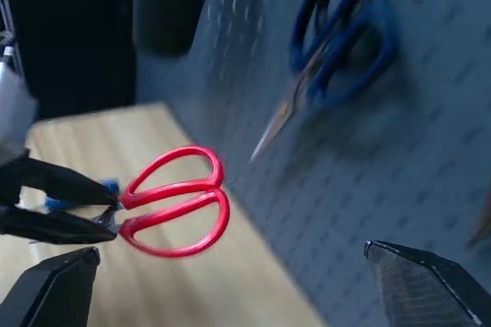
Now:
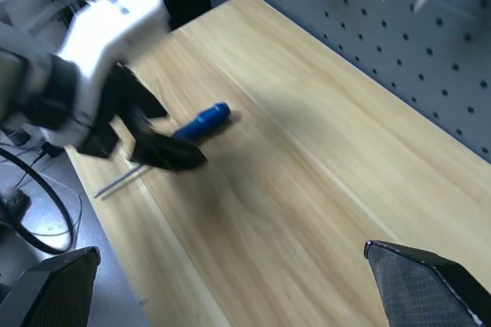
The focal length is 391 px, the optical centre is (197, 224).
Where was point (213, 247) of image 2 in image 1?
hidden
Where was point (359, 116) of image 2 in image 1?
[212, 216]
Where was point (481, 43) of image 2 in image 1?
[286, 188]
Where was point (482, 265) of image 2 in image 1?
out of view
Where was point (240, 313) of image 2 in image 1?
out of view
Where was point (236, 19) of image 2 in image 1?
[145, 120]
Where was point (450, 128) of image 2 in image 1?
[269, 240]
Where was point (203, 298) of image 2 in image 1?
out of view
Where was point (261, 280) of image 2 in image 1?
[103, 322]
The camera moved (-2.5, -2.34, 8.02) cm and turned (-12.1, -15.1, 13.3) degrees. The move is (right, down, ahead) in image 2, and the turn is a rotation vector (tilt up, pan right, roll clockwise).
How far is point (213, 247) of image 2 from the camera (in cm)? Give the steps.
In image 1: hidden, so can't triangulate
Depth ≈ 32.3 cm
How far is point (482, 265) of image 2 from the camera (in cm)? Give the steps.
In image 1: out of view, so can't triangulate
Depth ≈ 26.6 cm
